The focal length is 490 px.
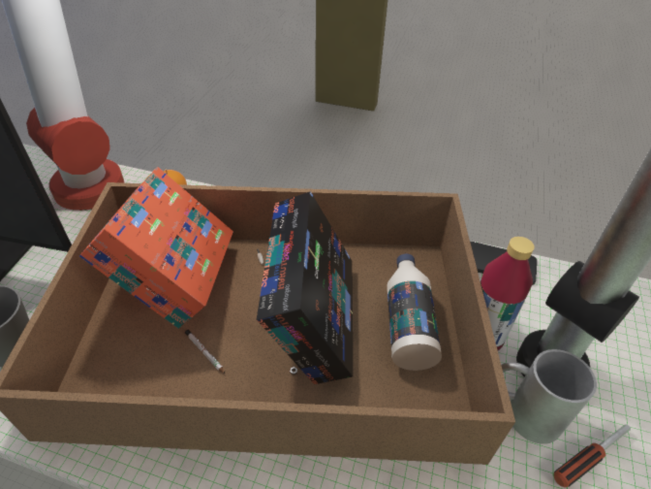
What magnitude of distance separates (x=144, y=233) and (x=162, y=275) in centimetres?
6.8

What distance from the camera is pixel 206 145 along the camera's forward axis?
2451 mm

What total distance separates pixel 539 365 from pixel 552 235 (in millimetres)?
1543

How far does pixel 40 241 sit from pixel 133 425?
14.40 inches

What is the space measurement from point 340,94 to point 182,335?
2.187 meters

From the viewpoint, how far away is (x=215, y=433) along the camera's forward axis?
597mm

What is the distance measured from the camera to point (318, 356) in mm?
649

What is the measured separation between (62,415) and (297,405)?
286 millimetres

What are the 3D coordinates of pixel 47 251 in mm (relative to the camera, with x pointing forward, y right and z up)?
(882, -507, -13)

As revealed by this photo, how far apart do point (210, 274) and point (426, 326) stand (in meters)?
0.327

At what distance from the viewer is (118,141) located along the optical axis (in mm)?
2464

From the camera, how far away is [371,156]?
2401 mm

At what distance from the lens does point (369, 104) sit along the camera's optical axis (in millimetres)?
2683

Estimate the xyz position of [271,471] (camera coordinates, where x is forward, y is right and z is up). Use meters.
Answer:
(0.618, -0.068, -0.286)

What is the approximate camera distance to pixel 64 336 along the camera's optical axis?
697mm

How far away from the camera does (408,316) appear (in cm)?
70.8

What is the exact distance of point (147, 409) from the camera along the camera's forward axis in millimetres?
560

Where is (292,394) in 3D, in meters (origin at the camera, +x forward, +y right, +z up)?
(0.690, -0.047, -0.211)
